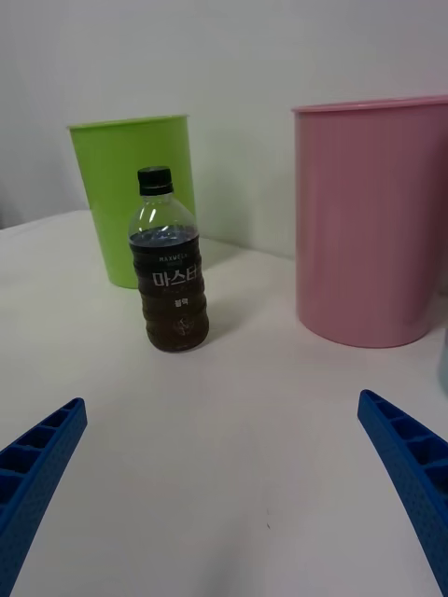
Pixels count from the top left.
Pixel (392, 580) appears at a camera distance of 192 mm.
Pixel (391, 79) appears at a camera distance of 405 mm.
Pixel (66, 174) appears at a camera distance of 985 mm.
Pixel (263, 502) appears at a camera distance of 236 mm.
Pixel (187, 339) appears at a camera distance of 383 mm.
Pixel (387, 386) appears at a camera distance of 321 mm.
